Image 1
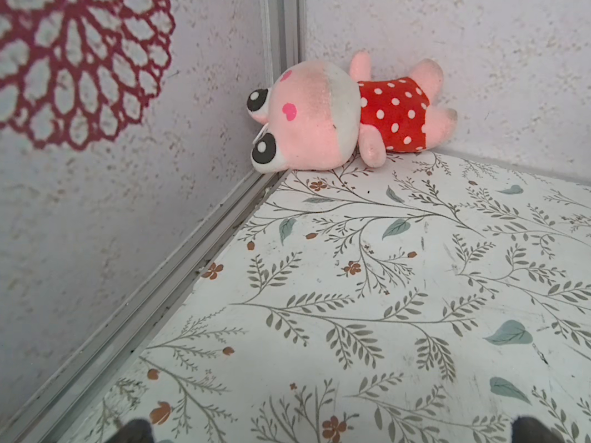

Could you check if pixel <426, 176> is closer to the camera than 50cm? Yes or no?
yes
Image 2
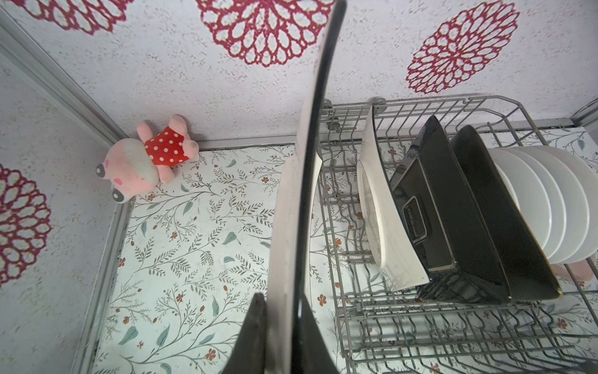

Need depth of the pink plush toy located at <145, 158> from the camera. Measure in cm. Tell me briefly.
About 43.7cm from the camera.
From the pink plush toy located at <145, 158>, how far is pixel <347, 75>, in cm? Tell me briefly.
Around 44.4cm.
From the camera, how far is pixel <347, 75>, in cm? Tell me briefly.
Roughly 42.3cm.
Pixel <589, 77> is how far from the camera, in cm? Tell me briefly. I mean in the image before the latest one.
It's about 33.9cm away.
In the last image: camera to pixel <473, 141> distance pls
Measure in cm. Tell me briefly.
I'd estimate 27.0cm.
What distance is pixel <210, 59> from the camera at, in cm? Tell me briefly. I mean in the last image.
Estimated at 37.5cm.
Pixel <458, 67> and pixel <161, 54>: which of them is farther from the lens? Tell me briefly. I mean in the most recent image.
Pixel <458, 67> sits farther back.
